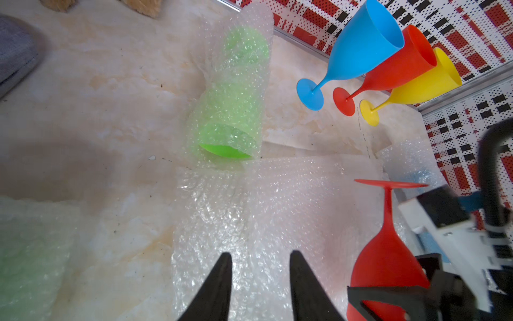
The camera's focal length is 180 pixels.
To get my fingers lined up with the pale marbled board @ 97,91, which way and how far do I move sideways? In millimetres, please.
200 left
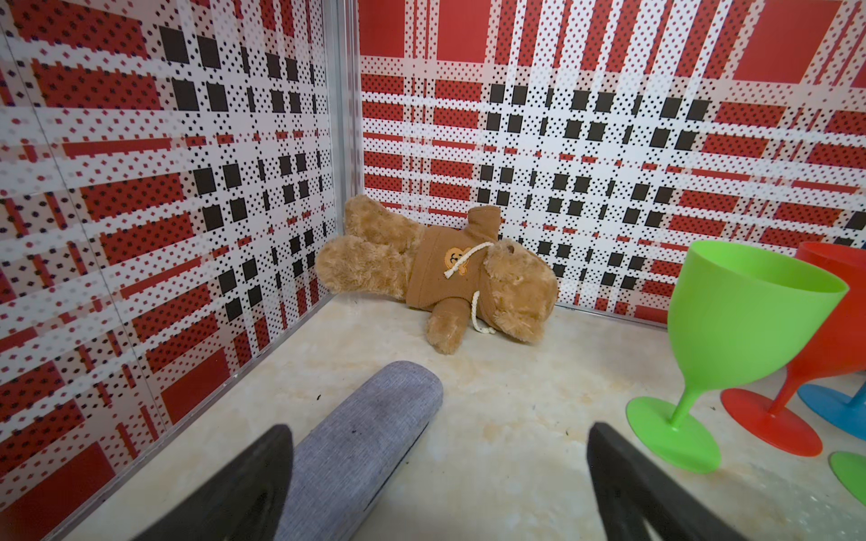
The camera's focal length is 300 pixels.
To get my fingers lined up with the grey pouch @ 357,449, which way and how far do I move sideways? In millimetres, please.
56 left
